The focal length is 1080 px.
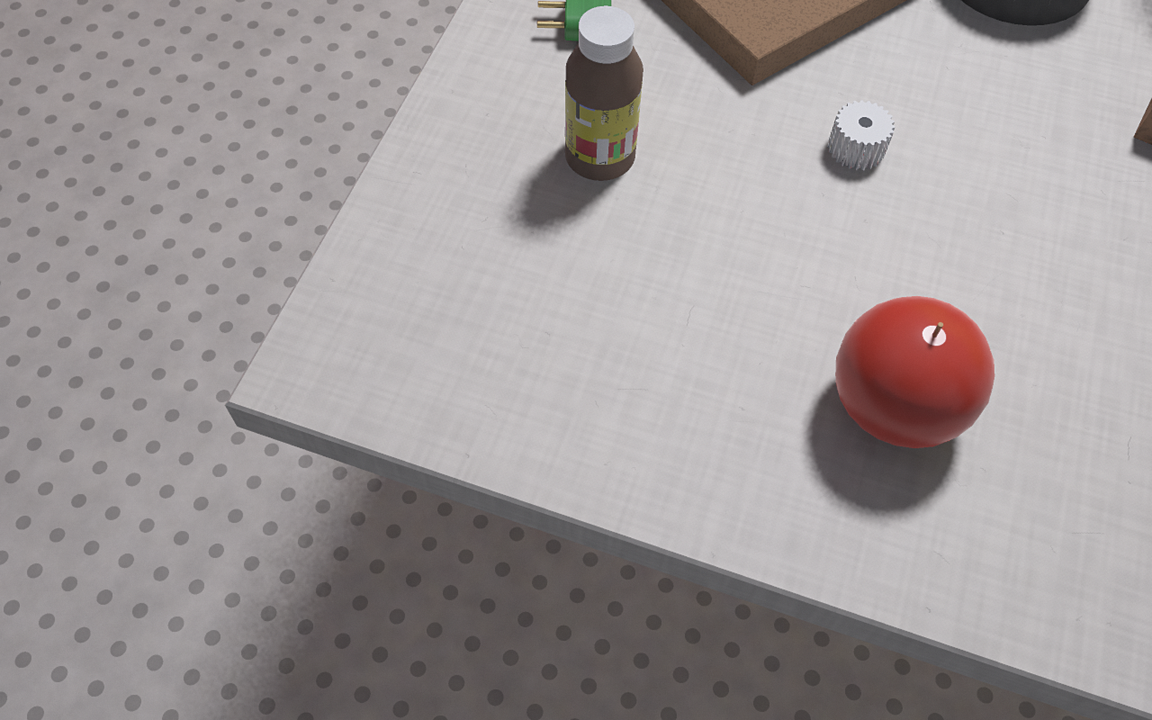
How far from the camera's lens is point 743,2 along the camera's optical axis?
70.8 cm

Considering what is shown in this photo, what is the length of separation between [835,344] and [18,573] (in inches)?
43.70

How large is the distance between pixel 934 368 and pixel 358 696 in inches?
36.15

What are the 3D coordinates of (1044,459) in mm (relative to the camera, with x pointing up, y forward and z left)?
(-53, 573, -248)

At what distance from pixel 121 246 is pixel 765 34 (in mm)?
1154

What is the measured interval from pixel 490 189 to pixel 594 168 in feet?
0.210

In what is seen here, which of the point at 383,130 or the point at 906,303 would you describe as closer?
the point at 906,303

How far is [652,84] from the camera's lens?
70.4cm

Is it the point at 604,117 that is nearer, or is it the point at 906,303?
the point at 906,303

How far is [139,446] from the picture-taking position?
139.4cm

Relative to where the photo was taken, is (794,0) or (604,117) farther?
(794,0)

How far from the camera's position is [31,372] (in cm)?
144.6

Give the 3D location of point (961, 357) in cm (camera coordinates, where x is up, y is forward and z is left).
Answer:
(0.1, 52.3, -18.6)

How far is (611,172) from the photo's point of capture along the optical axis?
2.158 feet

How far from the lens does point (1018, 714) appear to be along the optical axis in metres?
1.241

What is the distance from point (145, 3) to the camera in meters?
1.797

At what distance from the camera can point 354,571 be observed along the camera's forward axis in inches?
51.78

